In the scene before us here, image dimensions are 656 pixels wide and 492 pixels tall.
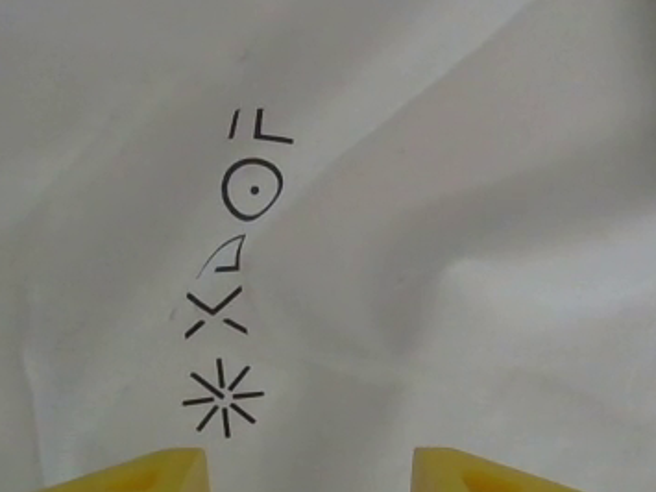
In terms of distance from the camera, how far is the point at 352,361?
17.2 cm

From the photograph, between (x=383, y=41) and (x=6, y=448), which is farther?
(x=383, y=41)

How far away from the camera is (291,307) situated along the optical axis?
0.559 ft

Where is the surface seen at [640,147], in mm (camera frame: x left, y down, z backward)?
(-85, -27, -199)

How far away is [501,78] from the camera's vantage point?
0.192m

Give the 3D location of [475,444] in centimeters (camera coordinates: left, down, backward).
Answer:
(-3.5, 4.7, -17.6)

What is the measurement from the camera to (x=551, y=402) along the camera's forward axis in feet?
0.598

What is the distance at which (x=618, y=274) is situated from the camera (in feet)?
0.630

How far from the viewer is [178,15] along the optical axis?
0.569 ft

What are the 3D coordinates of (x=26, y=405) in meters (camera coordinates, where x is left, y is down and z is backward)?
(0.065, 0.034, -0.154)

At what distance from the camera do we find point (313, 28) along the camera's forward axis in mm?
181

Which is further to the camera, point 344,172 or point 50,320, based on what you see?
point 344,172

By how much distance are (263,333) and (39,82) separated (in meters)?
0.078

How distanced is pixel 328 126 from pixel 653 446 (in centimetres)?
11.5

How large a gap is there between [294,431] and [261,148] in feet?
0.218

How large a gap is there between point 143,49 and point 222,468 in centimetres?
9.9

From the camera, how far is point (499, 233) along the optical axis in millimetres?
185

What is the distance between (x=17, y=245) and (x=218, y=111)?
5.5 centimetres

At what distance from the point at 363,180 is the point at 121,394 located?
0.076 metres

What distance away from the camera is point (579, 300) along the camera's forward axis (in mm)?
188
